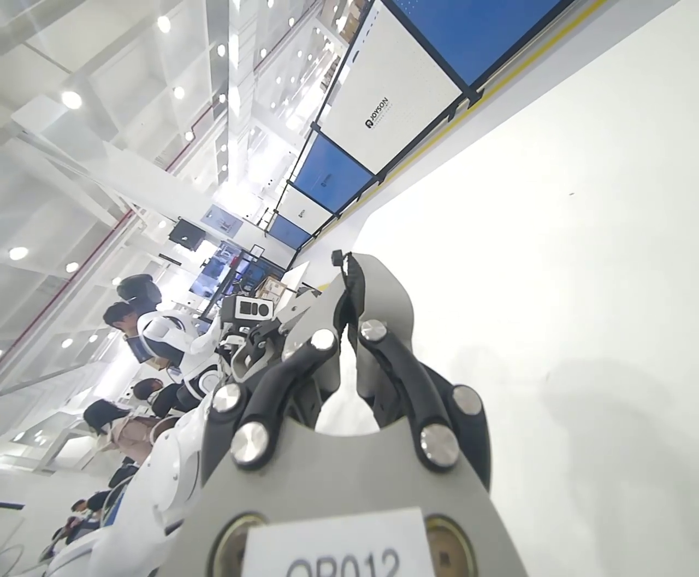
**Question:** From the camera's point of view, is the spot at pixel (110, 366) more than 9 m away? Reply YES or NO.
**Answer:** NO

**Question:** How far are the spot at pixel (111, 253) and the spot at pixel (357, 492) from each other? [metres]
**Answer:** 5.8

**Question:** Tell me the distance between the camera and the spot at pixel (111, 253). [metres]
**Answer:** 4.1

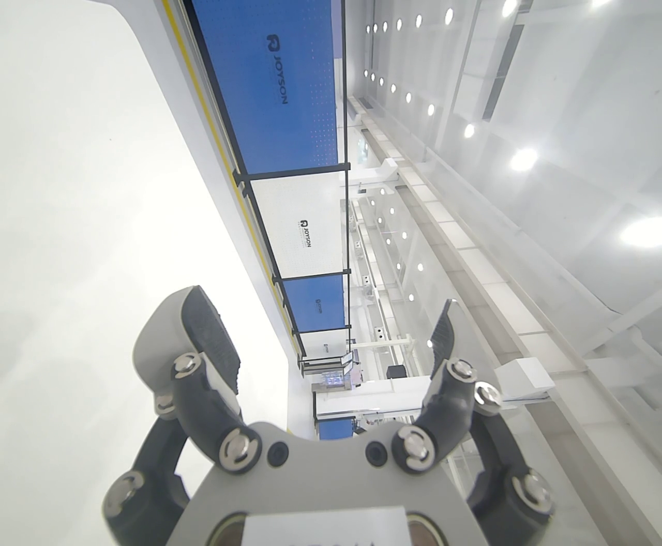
**Question:** From the camera's point of view, is the spot at pixel (411, 355) more than 9 m away? Reply YES or NO.
**Answer:** NO

**Question:** How far are the spot at pixel (372, 301) and the spot at pixel (411, 355) from each other? [metres]
**Answer:** 1.4

**Question:** Tell me the distance between the camera and the spot at pixel (295, 68). [metres]
**Answer:** 1.4

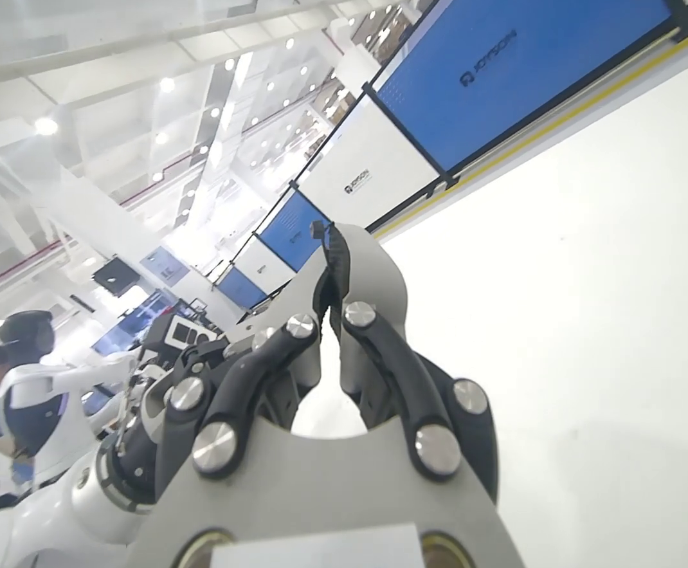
**Question:** From the camera's point of view, is the spot at pixel (83, 19) more than 5 m away? Reply YES or NO.
**Answer:** NO

**Question:** How far are the spot at pixel (83, 19) and the spot at pixel (397, 107) from each other? [metres]
**Answer:** 3.5

**Question:** Tell me the distance between the camera and the spot at pixel (487, 26). [metres]
**Answer:** 1.3

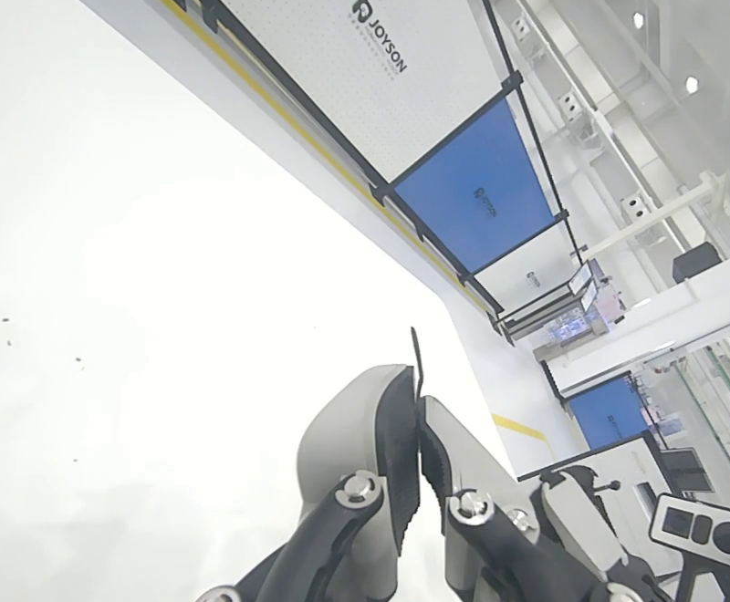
**Question:** From the camera's point of view, is the spot at pixel (179, 8) more than 4 m away? Reply YES or NO.
**Answer:** NO

**Question:** How far are the spot at pixel (286, 130) and the spot at pixel (303, 564) from each other? [metres]
**Answer:** 1.9

**Question:** Tell me the distance between the camera and the spot at pixel (529, 147). [metres]
**Answer:** 2.1

